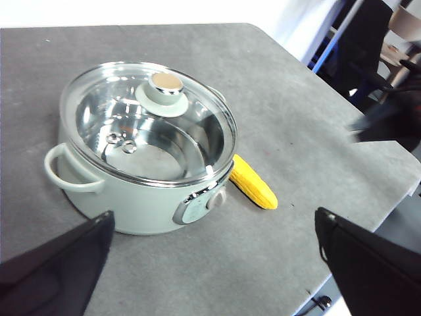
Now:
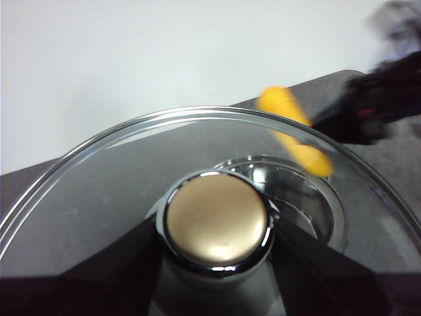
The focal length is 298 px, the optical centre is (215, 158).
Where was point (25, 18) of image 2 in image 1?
out of view
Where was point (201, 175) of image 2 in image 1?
moved
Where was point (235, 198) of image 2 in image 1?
moved
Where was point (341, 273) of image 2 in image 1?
on the gripper
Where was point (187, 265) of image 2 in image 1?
moved
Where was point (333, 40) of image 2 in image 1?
out of view
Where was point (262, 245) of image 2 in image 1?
moved
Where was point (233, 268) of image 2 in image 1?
moved
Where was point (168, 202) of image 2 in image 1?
moved
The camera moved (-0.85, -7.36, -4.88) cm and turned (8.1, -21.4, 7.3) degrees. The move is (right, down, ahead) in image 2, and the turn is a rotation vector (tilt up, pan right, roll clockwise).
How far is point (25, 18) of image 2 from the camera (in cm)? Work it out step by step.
In image 1: out of view, so can't triangulate
Depth by eye ≈ 57.4 cm
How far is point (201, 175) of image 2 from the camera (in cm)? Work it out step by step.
In image 1: it moved, so can't triangulate
Depth by eye ≈ 11.3 cm
